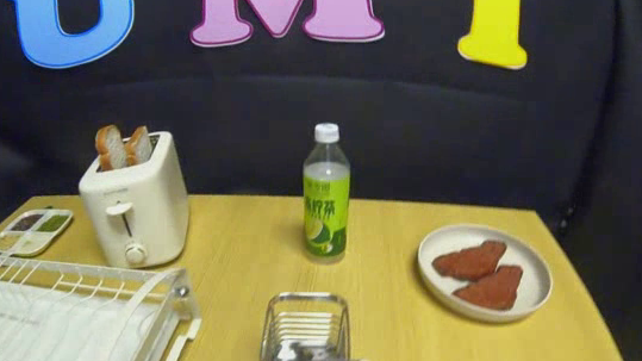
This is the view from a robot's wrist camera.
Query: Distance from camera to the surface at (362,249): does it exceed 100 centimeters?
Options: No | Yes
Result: No
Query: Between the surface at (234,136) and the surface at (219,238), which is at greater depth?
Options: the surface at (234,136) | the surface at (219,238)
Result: the surface at (234,136)
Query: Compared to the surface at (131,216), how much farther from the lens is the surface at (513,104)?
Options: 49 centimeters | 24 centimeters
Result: 24 centimeters
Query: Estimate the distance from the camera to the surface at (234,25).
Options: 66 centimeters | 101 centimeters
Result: 66 centimeters
